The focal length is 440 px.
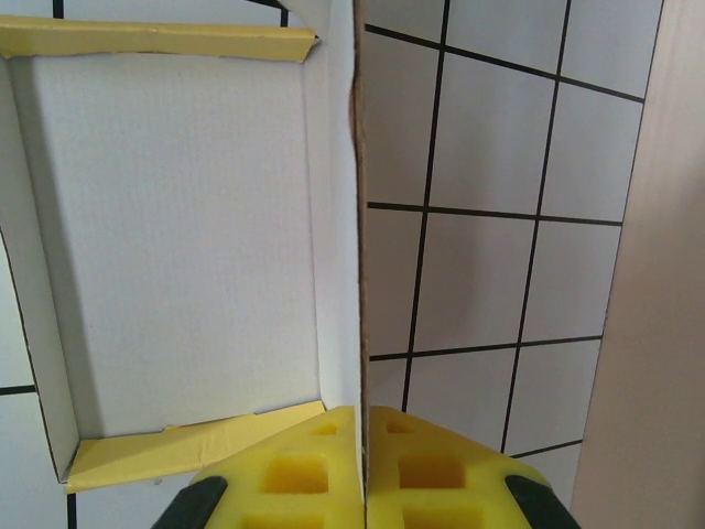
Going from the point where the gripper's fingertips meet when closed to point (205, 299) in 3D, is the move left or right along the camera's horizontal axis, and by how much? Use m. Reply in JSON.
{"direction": "left", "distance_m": 0.082}

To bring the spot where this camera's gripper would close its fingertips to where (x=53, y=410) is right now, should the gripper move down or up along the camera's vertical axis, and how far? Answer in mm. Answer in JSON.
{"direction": "down", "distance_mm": 33}

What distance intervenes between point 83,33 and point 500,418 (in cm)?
36.1

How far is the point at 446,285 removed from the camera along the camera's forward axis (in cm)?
30.3

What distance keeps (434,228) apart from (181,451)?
20.0cm

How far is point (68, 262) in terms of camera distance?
0.206 m

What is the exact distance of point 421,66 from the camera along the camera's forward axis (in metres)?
0.265

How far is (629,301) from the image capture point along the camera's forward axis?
360mm

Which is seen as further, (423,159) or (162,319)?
(423,159)

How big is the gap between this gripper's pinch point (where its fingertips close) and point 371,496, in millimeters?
35

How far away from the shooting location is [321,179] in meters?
0.241

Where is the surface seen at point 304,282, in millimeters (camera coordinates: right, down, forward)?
(-28, 8, 257)

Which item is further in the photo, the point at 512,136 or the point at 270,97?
the point at 512,136

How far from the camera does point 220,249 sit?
235 mm

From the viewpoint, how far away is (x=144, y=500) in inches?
9.59

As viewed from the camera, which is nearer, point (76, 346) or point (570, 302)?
point (76, 346)

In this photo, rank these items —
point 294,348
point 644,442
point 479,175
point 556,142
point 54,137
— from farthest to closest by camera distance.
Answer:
point 644,442 → point 556,142 → point 479,175 → point 294,348 → point 54,137

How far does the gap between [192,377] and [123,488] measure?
0.234 feet

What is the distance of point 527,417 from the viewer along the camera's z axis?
0.362 meters

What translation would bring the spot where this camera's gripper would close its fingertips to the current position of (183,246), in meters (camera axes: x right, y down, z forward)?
(-0.090, -0.046, 0.133)

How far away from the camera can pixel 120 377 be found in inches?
8.86

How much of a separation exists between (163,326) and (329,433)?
0.180m

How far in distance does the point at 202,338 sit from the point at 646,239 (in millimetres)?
344

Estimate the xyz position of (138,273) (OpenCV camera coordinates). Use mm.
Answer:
(-109, 2, 220)

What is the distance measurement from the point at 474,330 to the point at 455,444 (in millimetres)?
260

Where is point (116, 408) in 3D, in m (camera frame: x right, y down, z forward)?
(-0.124, 0.073, 0.227)

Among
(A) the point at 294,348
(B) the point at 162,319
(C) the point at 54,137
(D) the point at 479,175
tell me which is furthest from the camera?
(D) the point at 479,175
